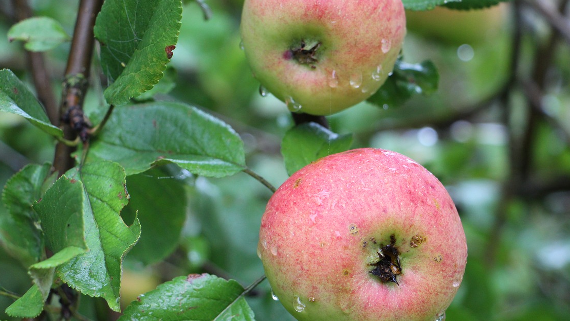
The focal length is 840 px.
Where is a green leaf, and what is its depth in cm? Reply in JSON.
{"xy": [170, 140], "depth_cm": 34.0}
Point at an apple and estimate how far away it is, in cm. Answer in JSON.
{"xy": [364, 247], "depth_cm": 27.9}
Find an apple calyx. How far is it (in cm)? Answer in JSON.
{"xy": [388, 262], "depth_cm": 28.3}
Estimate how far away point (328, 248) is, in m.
0.275
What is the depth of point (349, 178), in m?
0.285
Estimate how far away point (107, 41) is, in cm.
31.3
